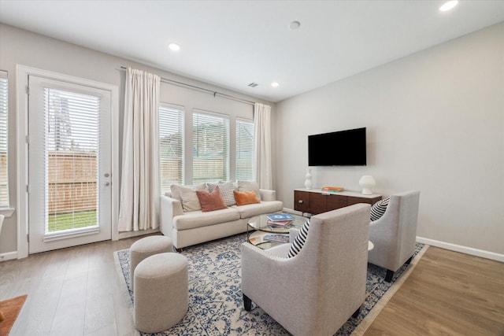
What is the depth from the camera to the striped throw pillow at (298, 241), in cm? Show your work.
Edge pixels: (309, 218), (289, 258)
Real size parallel to the image plane ≈ 26.3 cm
Apparent size = √((309 − 289)² + (258 − 218)²) = 45 px
Focal length ≈ 200 px
Depth = focal length × real size ÷ apparent size = 200 × 26.3 ÷ 45 = 116.9 cm
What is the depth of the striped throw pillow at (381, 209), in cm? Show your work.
Edge pixels: (384, 198), (372, 221)
Real size parallel to the image plane ≈ 27.3 cm
Apparent size = √((384 − 372)² + (221 − 198)²) = 26 px
Depth = focal length × real size ÷ apparent size = 200 × 27.3 ÷ 26 = 210.0 cm
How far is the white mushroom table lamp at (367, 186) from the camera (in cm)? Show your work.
Edge pixels: (367, 175), (367, 194)
Real size parallel to the image plane ≈ 33.6 cm
Apparent size = 194 − 175 = 19 px
Depth = focal length × real size ÷ apparent size = 200 × 33.6 ÷ 19 = 353.7 cm
